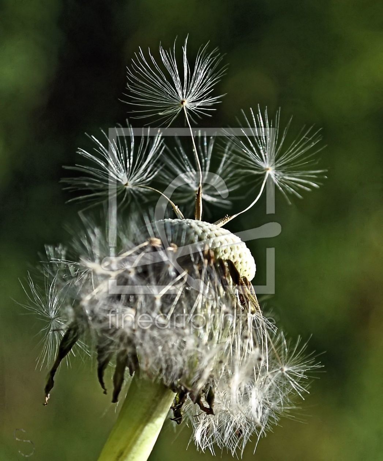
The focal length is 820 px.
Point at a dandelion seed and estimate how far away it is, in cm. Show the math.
Position in the image: (173, 84)
Edge pixels: (127, 89), (222, 75)
Apparent size = sqrt((222 - 127)^2 + (89 - 75)^2) = 96 px
Real size ≈ 1.1 cm
Distance from the camera = focal length * real size / apparent size = 820 * 1.1 / 96 = 9.4 cm
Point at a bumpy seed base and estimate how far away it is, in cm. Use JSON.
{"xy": [213, 242], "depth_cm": 7.1}
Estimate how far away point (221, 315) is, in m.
0.072
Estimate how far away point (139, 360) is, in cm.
7.1
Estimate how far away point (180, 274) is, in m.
0.071
